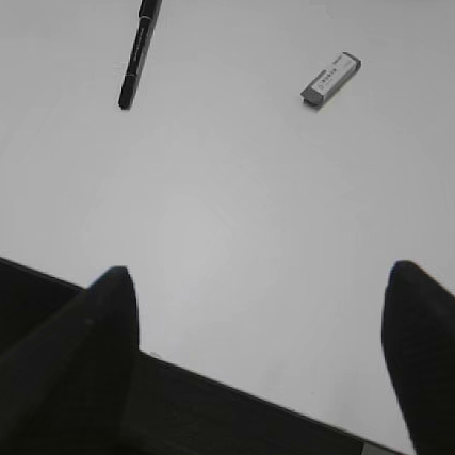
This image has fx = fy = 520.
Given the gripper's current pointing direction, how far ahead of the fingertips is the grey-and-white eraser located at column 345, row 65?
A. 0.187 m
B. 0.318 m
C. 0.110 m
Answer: B.
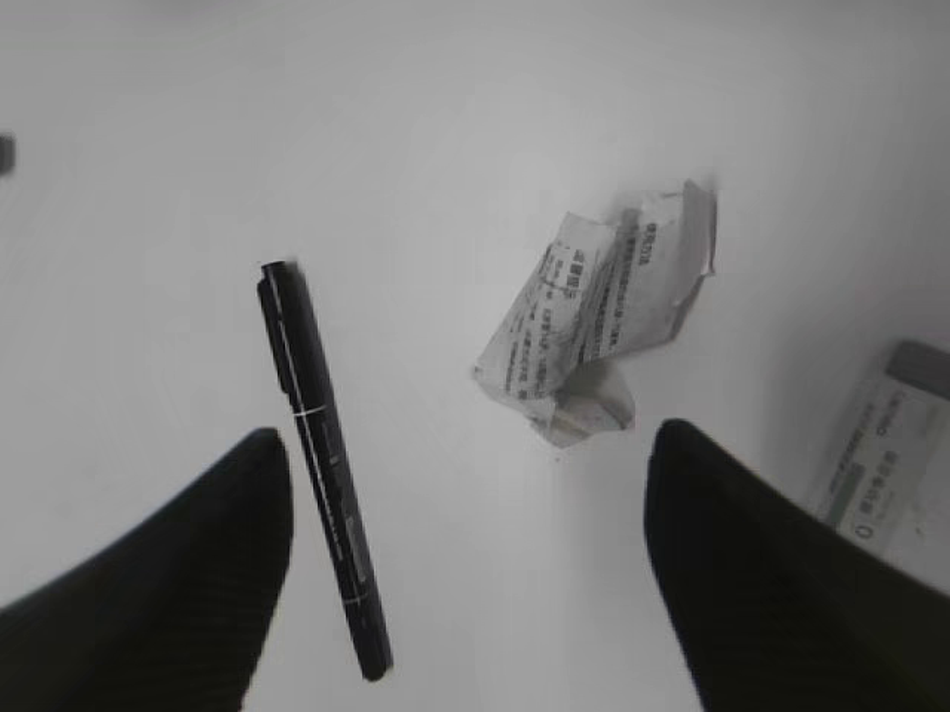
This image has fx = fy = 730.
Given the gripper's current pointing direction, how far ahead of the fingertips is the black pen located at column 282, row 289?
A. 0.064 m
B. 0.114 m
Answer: B.
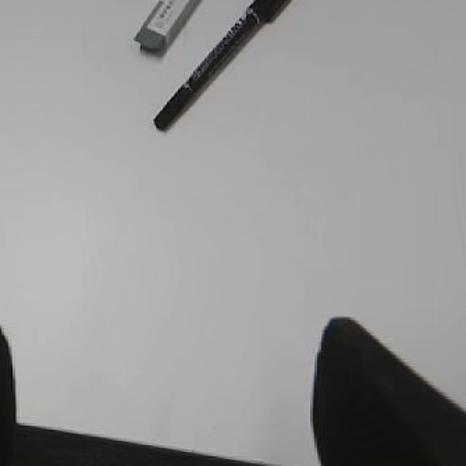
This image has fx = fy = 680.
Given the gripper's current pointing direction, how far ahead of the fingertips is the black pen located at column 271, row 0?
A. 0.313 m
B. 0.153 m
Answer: A.
